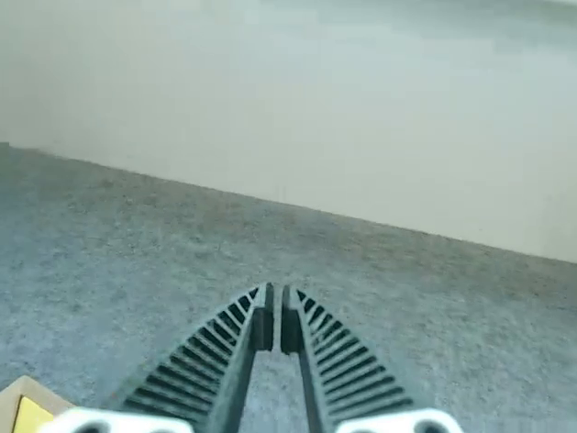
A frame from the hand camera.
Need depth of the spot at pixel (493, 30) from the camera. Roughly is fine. 14 in.
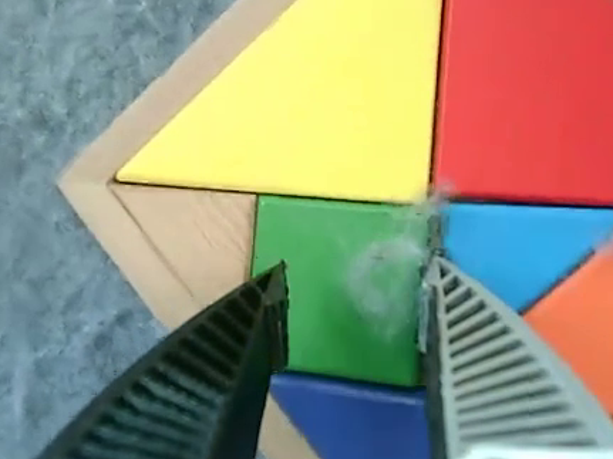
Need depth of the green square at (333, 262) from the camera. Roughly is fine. 5 in.
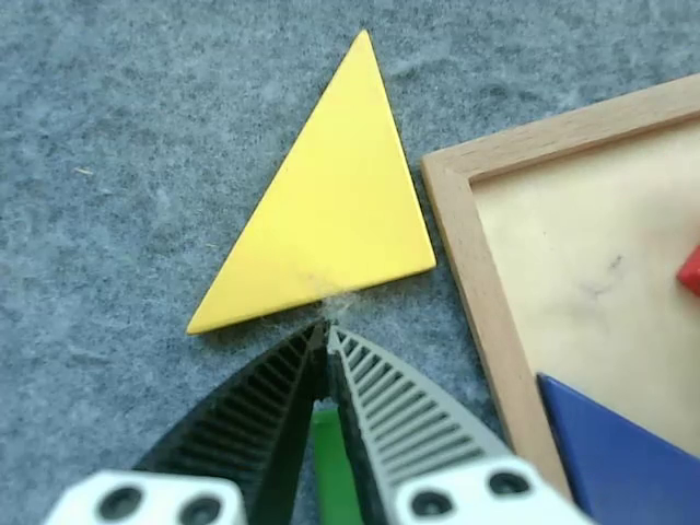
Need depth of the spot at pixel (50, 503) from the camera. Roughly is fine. 5 in.
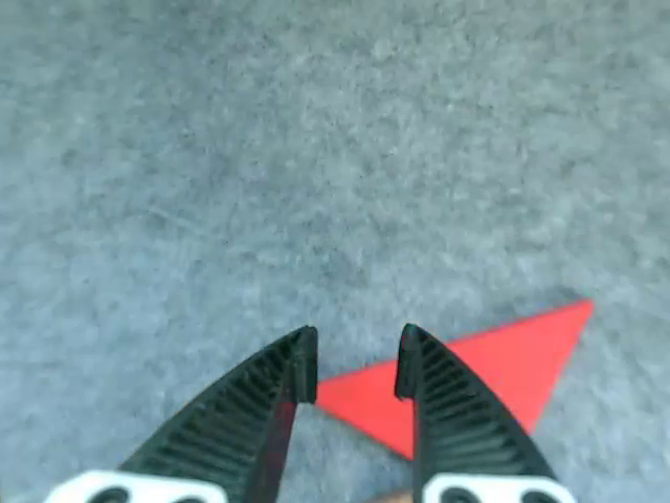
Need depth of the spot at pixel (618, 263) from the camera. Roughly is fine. 6 in.
